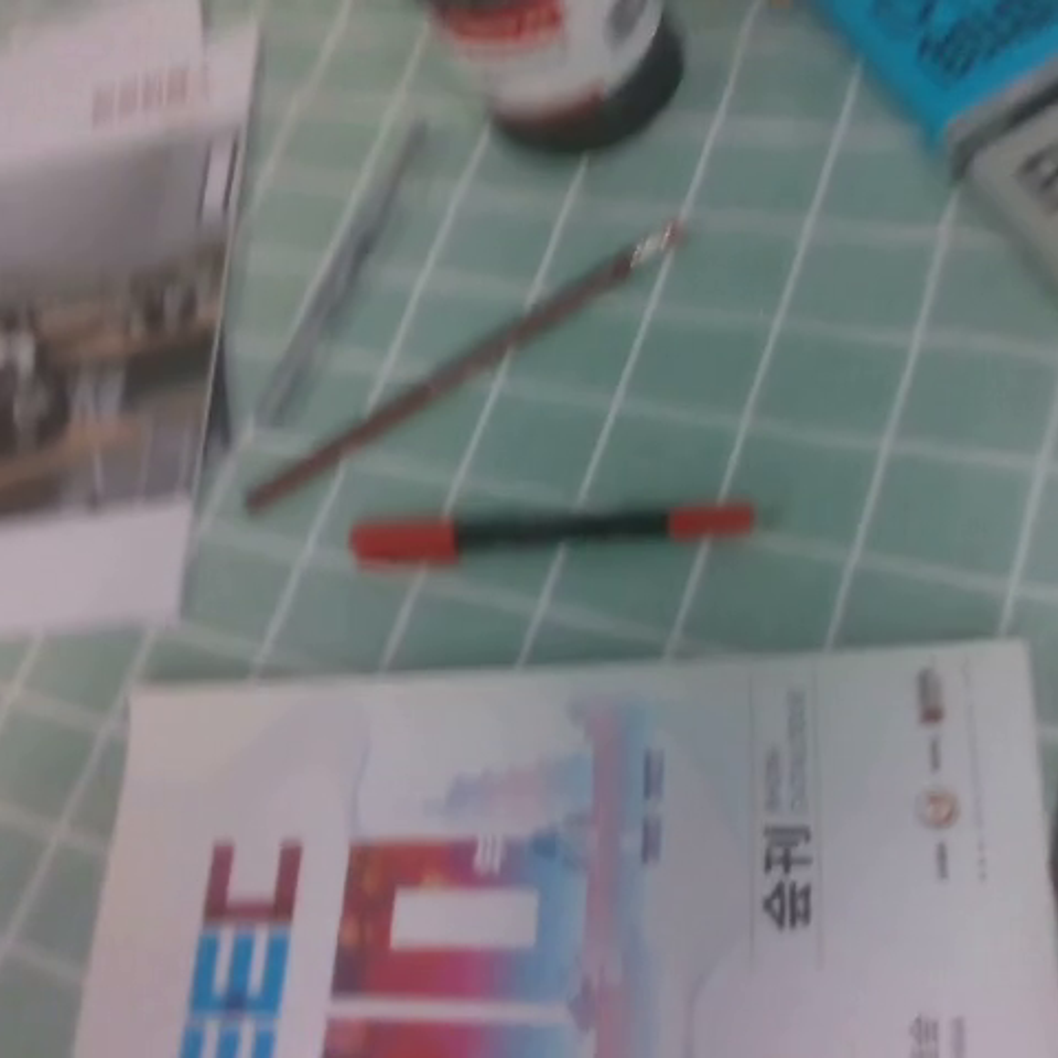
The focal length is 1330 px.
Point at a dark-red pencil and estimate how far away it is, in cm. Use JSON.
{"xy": [461, 364], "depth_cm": 50.5}
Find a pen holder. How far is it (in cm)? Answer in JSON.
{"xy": [580, 67], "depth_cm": 49.2}
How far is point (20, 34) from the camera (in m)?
0.69
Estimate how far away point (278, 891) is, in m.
0.42
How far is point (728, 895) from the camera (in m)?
0.38
